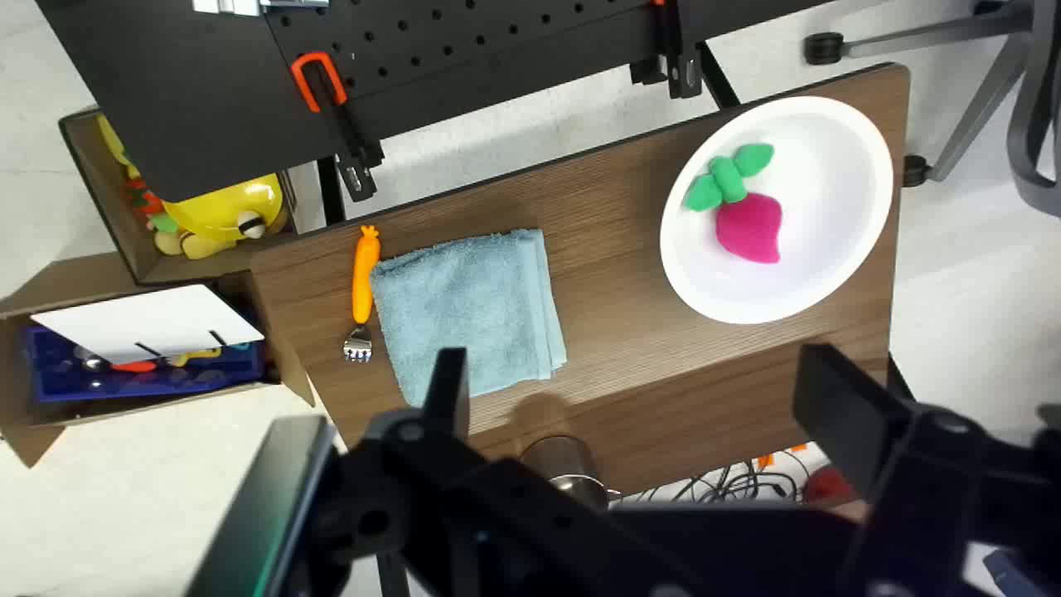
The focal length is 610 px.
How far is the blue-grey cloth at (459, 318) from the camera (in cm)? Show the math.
Real size ≈ 16.0 cm
Edges: (382, 334), (553, 300)
Apparent size = √((553 − 382)² + (334 − 300)²) = 174 px
Depth = focal length × real size ÷ apparent size = 610 × 16.0 ÷ 174 = 56.1 cm
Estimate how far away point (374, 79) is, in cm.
45.0
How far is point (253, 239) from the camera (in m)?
1.047
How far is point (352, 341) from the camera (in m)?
0.591
